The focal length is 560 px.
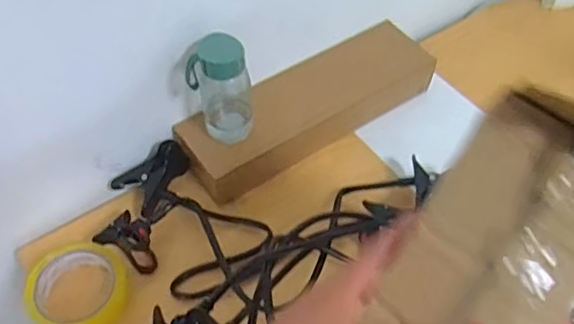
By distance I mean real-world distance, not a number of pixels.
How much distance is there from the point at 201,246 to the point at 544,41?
72.8 cm

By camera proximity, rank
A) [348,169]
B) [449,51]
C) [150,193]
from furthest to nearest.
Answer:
1. [449,51]
2. [348,169]
3. [150,193]

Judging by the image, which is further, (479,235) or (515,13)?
(515,13)

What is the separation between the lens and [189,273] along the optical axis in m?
0.732

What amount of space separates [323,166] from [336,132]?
0.177 ft

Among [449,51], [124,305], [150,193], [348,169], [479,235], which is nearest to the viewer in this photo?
[479,235]

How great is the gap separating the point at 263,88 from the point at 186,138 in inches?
5.53

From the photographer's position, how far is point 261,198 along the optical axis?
0.828 meters

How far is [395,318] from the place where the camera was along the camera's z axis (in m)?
0.348

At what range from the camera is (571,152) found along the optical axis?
0.338 metres

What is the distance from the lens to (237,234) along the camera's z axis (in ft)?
2.614

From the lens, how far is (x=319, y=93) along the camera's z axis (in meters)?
0.831

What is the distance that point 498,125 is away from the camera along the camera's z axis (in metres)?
0.355

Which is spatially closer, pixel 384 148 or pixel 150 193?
pixel 150 193

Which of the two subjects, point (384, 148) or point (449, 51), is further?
point (449, 51)

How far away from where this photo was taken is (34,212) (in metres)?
0.757

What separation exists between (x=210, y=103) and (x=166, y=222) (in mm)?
175

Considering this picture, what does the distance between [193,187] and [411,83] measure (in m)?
0.380

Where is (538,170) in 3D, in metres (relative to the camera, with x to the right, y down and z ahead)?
(0.153, 0.005, 0.340)

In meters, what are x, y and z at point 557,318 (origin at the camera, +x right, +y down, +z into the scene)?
(0.166, 0.096, 0.343)

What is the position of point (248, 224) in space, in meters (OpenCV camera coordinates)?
(-0.056, 0.091, 0.815)

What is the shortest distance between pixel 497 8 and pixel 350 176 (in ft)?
1.618

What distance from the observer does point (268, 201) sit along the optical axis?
2.722 feet
